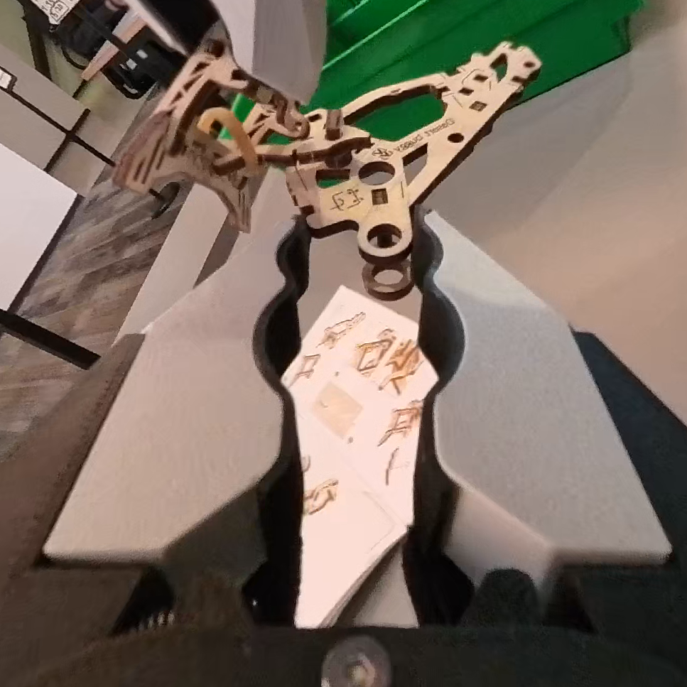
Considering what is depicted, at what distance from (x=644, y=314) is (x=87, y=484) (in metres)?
0.237

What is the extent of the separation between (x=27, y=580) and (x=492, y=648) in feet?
0.156

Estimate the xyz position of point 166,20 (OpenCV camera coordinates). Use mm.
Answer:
(-37, -69, 115)

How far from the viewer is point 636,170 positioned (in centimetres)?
27.6

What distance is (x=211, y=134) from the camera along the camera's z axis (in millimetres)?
132

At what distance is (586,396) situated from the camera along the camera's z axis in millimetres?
82

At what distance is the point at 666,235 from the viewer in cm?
25.1

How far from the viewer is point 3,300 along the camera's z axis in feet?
14.020

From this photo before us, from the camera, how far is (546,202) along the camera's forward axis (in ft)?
1.017

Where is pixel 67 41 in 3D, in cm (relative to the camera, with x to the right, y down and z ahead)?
(-138.5, -153.0, 274.8)

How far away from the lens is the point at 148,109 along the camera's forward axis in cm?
481.4

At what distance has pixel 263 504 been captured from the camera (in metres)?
0.072

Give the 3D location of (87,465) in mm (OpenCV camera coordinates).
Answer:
(-32, 15, 75)

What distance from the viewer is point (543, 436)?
7.7 cm
